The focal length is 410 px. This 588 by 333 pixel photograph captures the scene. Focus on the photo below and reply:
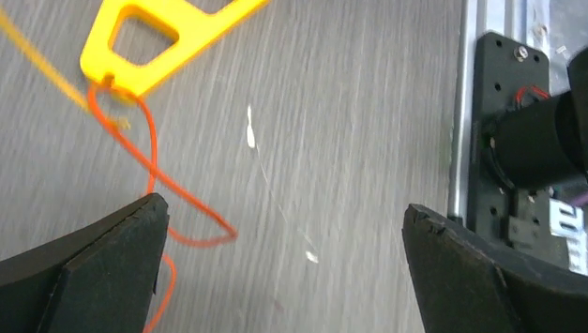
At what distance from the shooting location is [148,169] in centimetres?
23.2

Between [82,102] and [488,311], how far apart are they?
22.4 centimetres

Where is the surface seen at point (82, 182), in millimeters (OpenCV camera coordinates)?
(-115, 9, 219)

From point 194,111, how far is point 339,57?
0.367 ft

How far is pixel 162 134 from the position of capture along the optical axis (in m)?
0.238

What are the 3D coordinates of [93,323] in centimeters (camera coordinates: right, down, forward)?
(-4.6, 3.6, 9.3)

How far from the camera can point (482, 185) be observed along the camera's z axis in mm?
296

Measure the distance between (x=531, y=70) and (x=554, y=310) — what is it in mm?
331

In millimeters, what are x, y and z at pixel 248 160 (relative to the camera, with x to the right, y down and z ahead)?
(-29, -4, 252)

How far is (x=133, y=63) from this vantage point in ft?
0.791

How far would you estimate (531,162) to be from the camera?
0.889 feet

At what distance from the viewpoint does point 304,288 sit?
0.813 ft

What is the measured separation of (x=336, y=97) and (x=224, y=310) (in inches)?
6.15

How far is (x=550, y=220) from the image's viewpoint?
31.2 cm

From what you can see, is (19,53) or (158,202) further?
(19,53)

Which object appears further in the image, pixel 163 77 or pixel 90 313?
pixel 163 77

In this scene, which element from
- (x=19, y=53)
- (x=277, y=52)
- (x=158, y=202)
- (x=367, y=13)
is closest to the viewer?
(x=158, y=202)

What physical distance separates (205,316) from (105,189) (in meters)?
0.090

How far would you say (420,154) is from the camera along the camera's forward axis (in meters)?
0.296

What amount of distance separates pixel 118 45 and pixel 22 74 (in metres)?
0.053

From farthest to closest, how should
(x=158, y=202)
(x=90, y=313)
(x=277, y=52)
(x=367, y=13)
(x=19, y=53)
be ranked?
(x=367, y=13)
(x=277, y=52)
(x=19, y=53)
(x=158, y=202)
(x=90, y=313)

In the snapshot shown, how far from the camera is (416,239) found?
0.131 metres

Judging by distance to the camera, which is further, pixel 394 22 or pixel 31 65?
pixel 394 22
